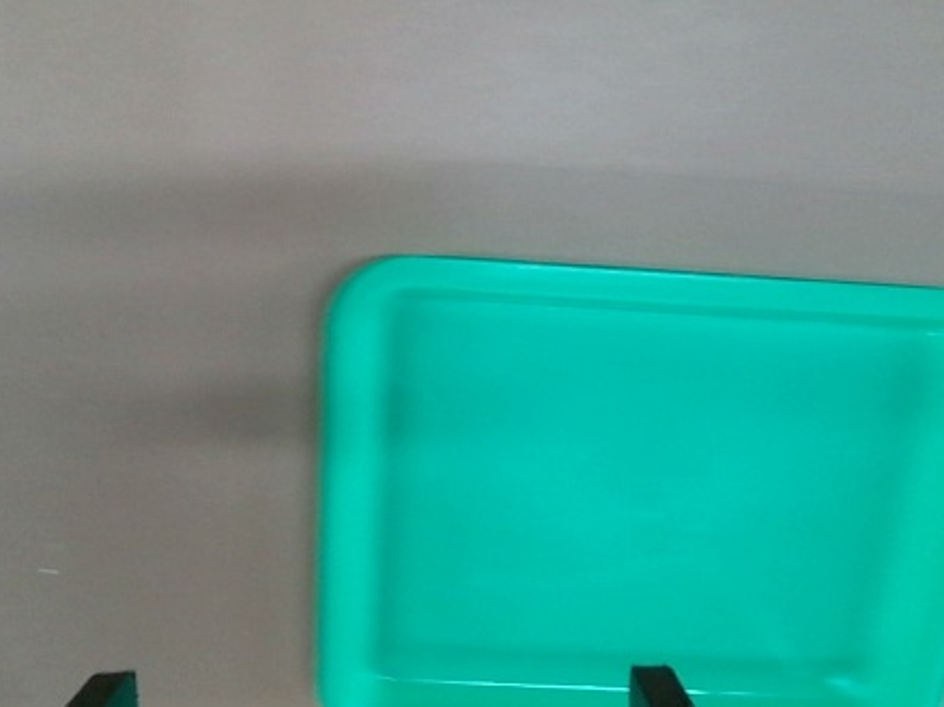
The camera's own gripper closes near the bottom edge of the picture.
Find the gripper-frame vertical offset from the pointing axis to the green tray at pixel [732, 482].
Down by 0.9 in
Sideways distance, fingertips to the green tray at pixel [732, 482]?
Right by 6.4 in
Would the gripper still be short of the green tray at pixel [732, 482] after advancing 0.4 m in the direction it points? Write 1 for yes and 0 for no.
0
